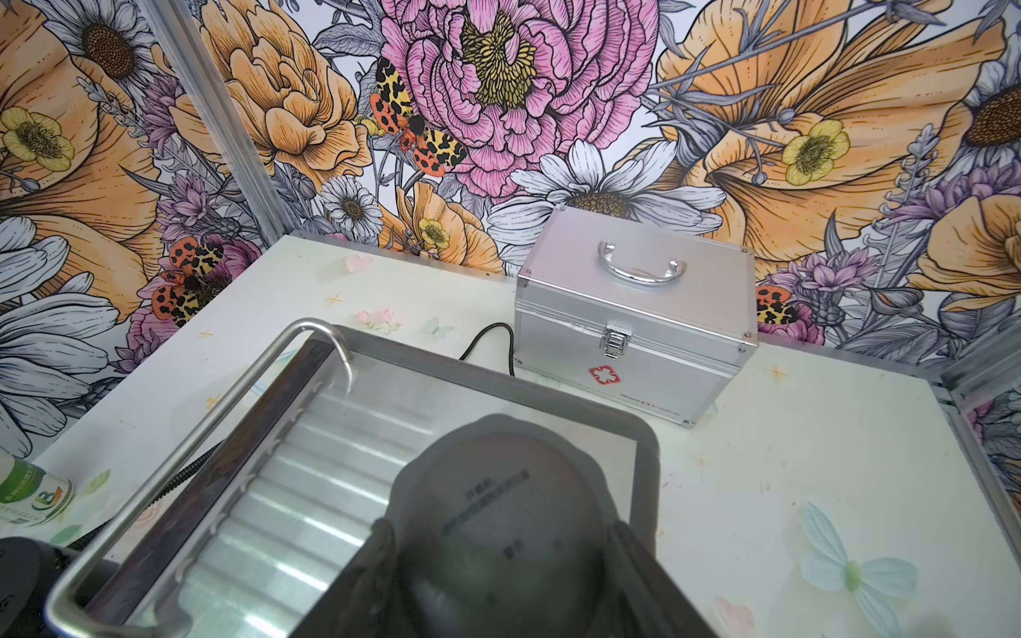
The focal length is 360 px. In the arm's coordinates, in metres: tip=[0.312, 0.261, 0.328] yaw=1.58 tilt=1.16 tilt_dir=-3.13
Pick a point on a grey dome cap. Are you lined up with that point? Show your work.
Grey dome cap: at (498, 497)
Spot straight below the gripper: (503, 537)
Error right in the picture ≈ -0.001 m
Error up in the picture ≈ 0.008 m
Picture right, in the arm's axes = (cos(yaw), sin(yaw)) = (cos(1.58), sin(1.58)) = (-0.009, 1.000)
Picture up, in the arm's axes = (-sin(yaw), cos(yaw)) = (-1.000, -0.009)
Move = error right · picture right + error up · picture up = -0.001 · (-0.009, 1.000) + 0.008 · (-1.000, -0.009) = (-0.008, -0.001) m
New position = tip + move = (0.312, 0.261) + (-0.008, -0.001) = (0.304, 0.260) m
Distance to move = √((-0.008)² + (-0.001)²) = 0.008 m
Lined up (within 0.02 m)? 0.008 < 0.02, so yes
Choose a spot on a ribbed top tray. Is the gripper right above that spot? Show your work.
Ribbed top tray: at (309, 497)
Spot straight below the gripper: (503, 537)
Error right in the picture ≈ -0.087 m
Error up in the picture ≈ 0.027 m
Picture right, in the arm's axes = (cos(yaw), sin(yaw)) = (cos(1.58), sin(1.58)) = (-0.009, 1.000)
Picture up, in the arm's axes = (-sin(yaw), cos(yaw)) = (-1.000, -0.009)
Move = error right · picture right + error up · picture up = -0.087 · (-0.009, 1.000) + 0.027 · (-1.000, -0.009) = (-0.026, -0.087) m
New position = tip + move = (0.312, 0.261) + (-0.026, -0.087) = (0.286, 0.174) m
Distance to move = √((-0.026)² + (-0.087)²) = 0.091 m
Lined up (within 0.02 m)? 0.091 ≥ 0.02, so no
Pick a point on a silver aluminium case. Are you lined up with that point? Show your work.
Silver aluminium case: at (635, 330)
Spot straight below the gripper: (503, 537)
Error right in the picture ≈ 0.145 m
Error up in the picture ≈ 0.238 m
Picture right, in the arm's axes = (cos(yaw), sin(yaw)) = (cos(1.58), sin(1.58)) = (-0.009, 1.000)
Picture up, in the arm's axes = (-sin(yaw), cos(yaw)) = (-1.000, -0.009)
Move = error right · picture right + error up · picture up = 0.145 · (-0.009, 1.000) + 0.238 · (-1.000, -0.009) = (-0.239, 0.143) m
New position = tip + move = (0.312, 0.261) + (-0.239, 0.143) = (0.073, 0.404) m
Distance to move = √((-0.239)² + 0.143²) = 0.279 m
Lined up (within 0.02 m)? 0.279 ≥ 0.02, so no
